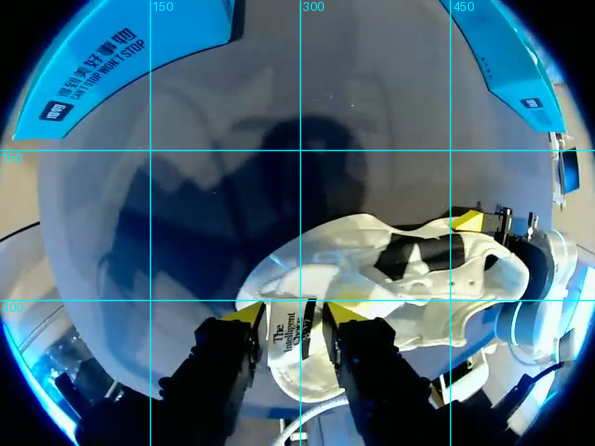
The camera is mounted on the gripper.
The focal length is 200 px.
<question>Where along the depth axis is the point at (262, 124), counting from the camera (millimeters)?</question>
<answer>158 millimetres.</answer>
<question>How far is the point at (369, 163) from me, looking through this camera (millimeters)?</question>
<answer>171 millimetres.</answer>
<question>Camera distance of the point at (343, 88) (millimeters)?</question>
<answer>152 millimetres.</answer>
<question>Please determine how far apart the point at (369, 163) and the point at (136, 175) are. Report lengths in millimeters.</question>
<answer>247 millimetres.</answer>
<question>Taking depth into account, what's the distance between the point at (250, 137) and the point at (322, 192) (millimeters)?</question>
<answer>83 millimetres.</answer>
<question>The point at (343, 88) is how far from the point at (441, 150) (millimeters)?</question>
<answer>131 millimetres.</answer>
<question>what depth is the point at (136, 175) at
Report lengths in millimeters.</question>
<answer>158 millimetres.</answer>
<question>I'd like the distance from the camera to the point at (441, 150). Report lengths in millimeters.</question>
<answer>169 millimetres.</answer>
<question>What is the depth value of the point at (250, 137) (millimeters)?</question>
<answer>160 millimetres.</answer>
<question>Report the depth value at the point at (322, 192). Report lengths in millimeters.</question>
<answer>175 millimetres.</answer>
